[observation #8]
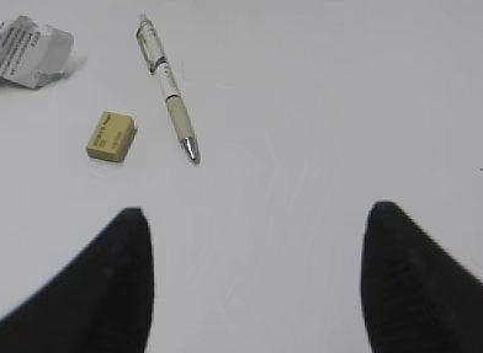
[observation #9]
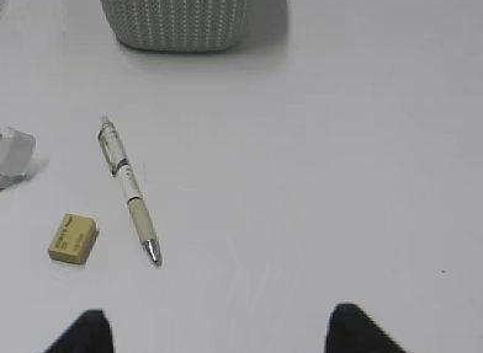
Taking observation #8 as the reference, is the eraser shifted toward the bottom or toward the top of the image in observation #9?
Toward the bottom

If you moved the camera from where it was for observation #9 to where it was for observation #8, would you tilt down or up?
Down

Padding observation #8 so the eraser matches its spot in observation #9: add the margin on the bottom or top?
Top

